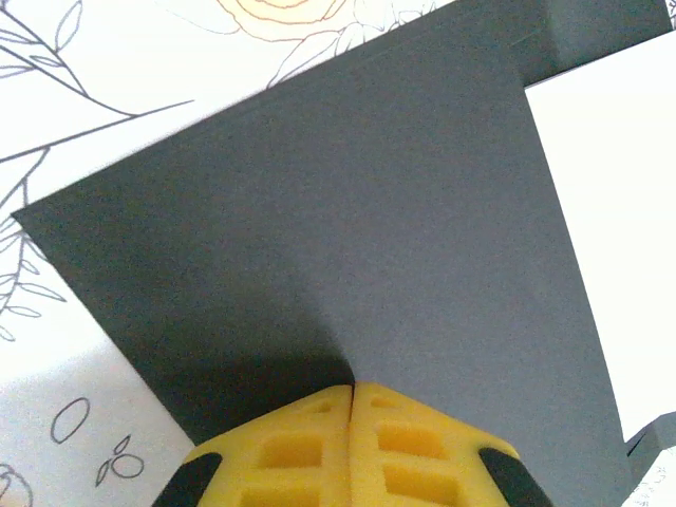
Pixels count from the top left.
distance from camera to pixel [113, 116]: 0.068 m
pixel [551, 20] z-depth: 0.103 m
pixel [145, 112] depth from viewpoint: 0.070 m
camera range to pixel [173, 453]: 0.080 m
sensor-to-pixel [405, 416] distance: 0.074 m
